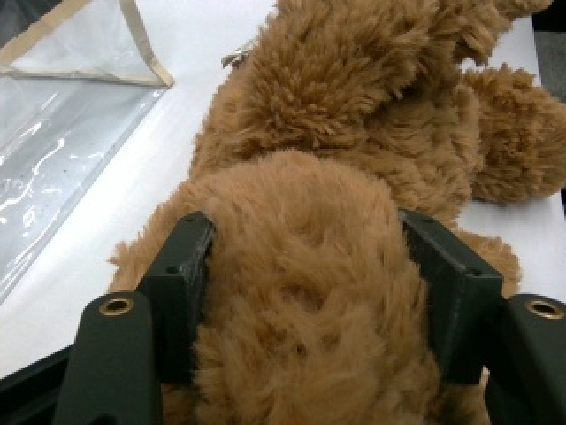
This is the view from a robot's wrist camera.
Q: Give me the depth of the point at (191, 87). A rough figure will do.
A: about 34 cm
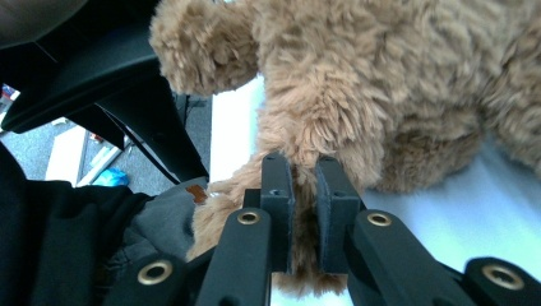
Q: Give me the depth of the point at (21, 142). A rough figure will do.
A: about 169 cm
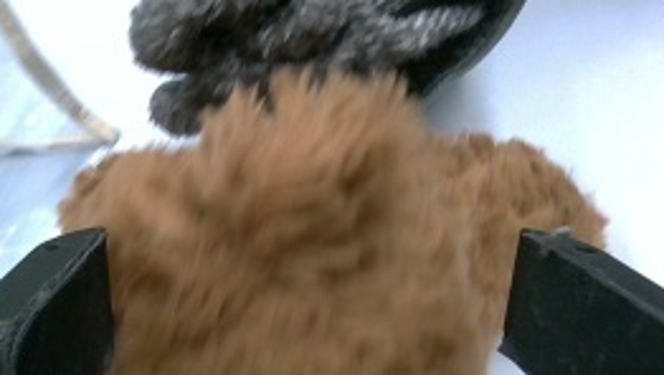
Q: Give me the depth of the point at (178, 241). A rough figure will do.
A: about 10 cm
